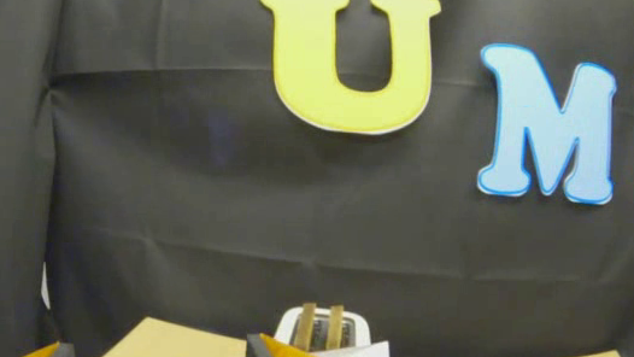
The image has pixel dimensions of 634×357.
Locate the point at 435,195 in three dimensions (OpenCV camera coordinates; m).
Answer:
(0.240, 0.036, 0.740)

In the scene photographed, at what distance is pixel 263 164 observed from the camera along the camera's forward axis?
0.763 meters

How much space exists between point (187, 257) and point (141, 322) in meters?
0.214

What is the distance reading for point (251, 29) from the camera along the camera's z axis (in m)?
0.751

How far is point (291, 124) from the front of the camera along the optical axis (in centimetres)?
75.2

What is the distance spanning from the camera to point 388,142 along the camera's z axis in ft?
2.427

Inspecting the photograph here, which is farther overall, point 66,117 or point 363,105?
point 66,117

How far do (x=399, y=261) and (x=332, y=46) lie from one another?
19.20 inches

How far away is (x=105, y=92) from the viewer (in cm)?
79.3

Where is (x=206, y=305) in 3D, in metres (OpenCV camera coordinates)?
(-0.231, 0.329, 0.803)

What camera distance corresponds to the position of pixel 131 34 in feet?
2.581

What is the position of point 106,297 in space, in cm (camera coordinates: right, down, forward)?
(-51.0, 35.4, 82.6)

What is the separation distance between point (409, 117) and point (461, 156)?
0.440 ft

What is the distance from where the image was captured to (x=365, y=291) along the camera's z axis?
0.769 metres

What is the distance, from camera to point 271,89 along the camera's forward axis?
75.1 cm

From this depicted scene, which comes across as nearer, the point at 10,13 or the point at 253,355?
the point at 253,355

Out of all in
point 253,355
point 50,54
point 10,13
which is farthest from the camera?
point 50,54

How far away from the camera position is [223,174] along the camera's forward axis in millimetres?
771

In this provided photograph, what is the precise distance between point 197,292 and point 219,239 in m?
0.157

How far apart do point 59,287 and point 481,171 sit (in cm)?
109.1

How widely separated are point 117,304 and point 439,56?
0.984 meters

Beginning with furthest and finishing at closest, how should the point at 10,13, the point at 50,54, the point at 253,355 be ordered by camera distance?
the point at 50,54, the point at 10,13, the point at 253,355

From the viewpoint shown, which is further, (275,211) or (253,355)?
(275,211)
